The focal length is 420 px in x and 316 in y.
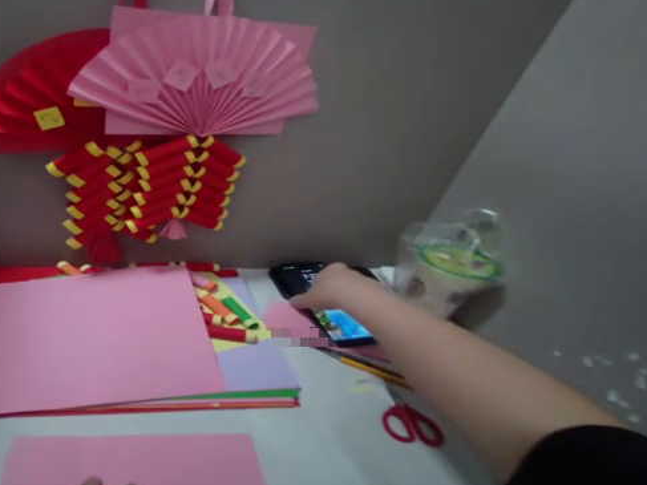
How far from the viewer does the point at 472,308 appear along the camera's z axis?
0.648 meters

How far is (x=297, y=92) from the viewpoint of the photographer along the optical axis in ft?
1.492

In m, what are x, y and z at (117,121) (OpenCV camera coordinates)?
(-0.190, -0.156, 0.359)

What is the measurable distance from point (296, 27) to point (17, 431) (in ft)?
1.848

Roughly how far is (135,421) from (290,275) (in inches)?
13.05

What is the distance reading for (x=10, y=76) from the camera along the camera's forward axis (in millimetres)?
280

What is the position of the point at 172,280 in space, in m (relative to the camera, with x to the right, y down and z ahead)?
(-0.185, 0.069, 0.521)

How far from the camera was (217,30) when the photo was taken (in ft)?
1.173

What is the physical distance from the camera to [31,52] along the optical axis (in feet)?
0.917

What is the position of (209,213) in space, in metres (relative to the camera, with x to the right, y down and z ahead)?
(-0.132, -0.045, 0.500)

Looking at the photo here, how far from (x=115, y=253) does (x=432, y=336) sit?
14.41 inches

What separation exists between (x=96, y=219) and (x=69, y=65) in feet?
0.751

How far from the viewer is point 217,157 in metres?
0.452

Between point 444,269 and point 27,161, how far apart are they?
1.735 ft

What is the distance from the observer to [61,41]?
0.940 ft

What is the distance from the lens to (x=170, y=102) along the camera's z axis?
37.3 cm

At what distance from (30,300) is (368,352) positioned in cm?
40.8

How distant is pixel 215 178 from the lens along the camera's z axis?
0.470 metres
